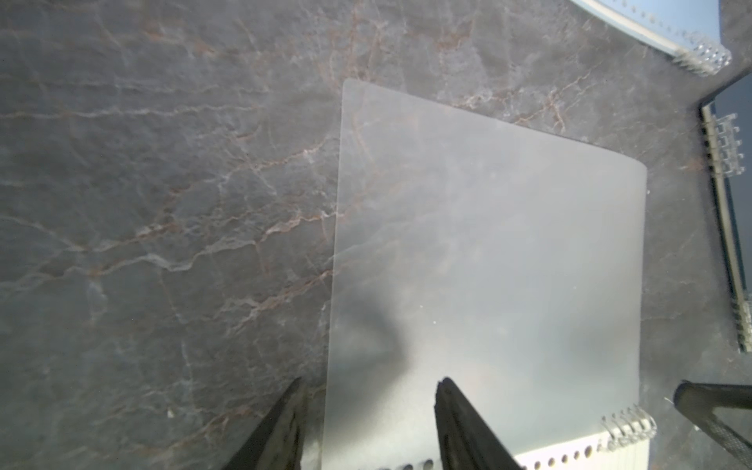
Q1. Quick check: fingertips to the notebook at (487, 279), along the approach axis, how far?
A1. Around 1.7 in.

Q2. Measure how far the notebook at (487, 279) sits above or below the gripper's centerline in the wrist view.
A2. 0.5 in up.

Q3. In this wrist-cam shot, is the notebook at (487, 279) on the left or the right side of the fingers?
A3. Right.

